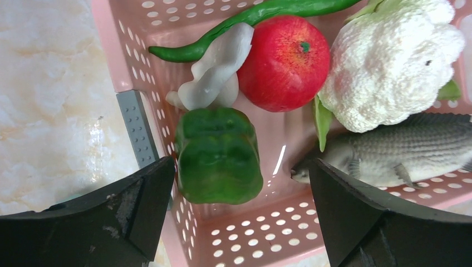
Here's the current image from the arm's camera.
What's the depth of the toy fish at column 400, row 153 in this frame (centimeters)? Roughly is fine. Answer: 20 cm
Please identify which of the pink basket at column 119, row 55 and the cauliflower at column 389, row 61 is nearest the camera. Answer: the pink basket
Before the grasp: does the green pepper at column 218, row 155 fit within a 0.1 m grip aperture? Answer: yes
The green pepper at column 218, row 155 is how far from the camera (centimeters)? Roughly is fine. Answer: 15 cm
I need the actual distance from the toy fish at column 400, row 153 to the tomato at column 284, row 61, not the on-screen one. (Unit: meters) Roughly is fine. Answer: 0.13 m
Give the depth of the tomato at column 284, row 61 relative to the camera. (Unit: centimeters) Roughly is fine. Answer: 17 cm
